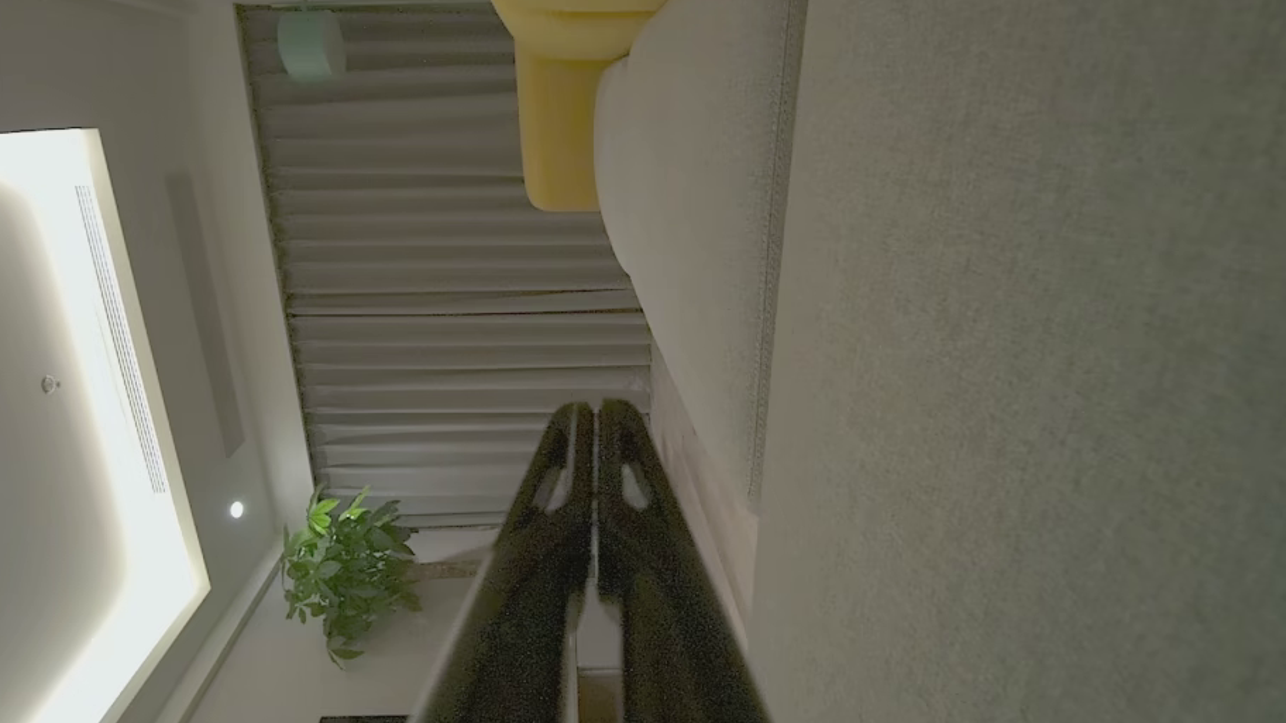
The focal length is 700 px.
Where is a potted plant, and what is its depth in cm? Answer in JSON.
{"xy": [347, 572], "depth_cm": 343.3}
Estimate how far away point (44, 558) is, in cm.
257.1
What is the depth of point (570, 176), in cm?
295.4
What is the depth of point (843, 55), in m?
0.289
